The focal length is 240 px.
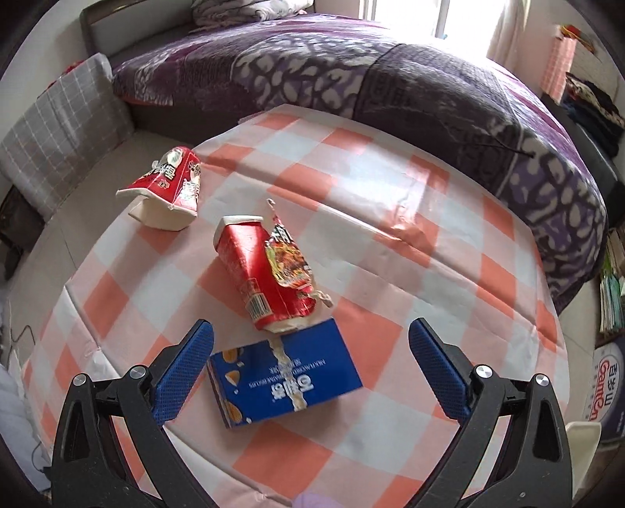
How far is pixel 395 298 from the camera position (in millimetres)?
189

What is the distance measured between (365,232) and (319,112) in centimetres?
25.3

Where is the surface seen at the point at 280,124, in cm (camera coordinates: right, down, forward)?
(-4.8, -19.2, 31.5)

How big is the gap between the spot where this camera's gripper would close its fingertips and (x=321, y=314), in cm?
5.6

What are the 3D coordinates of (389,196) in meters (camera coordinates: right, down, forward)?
(0.079, -0.061, 0.236)

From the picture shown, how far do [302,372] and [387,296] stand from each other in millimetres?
92

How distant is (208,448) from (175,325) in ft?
0.35

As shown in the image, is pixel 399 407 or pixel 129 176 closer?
pixel 399 407

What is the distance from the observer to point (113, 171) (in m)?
0.69

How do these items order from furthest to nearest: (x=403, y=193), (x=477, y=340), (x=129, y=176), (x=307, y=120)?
(x=129, y=176), (x=307, y=120), (x=403, y=193), (x=477, y=340)

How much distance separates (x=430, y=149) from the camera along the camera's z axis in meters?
0.30

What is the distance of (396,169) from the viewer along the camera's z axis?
10.36 inches

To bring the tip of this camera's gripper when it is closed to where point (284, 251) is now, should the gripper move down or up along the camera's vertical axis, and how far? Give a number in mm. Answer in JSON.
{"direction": "up", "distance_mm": 39}

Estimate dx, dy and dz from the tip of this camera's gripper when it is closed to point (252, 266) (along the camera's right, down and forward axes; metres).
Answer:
(-0.041, -0.029, 0.030)

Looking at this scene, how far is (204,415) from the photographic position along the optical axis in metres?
0.14

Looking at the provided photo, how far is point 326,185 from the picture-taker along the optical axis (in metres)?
0.24

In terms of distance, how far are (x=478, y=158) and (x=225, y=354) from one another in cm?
39.2

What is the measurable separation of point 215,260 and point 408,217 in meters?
0.19

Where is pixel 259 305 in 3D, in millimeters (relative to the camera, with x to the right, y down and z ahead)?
(-34, 32, 149)

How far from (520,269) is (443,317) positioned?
14.0cm

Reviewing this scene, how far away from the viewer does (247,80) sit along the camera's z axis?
1.258ft

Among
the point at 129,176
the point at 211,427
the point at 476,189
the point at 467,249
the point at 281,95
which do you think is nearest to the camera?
the point at 211,427

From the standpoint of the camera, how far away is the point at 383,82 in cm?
28.5

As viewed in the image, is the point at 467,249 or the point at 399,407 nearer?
the point at 399,407

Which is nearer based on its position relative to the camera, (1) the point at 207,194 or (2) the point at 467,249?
(2) the point at 467,249

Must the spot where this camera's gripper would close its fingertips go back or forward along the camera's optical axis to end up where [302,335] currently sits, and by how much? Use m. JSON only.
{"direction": "forward", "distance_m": 0.030}

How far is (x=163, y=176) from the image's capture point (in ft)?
0.63
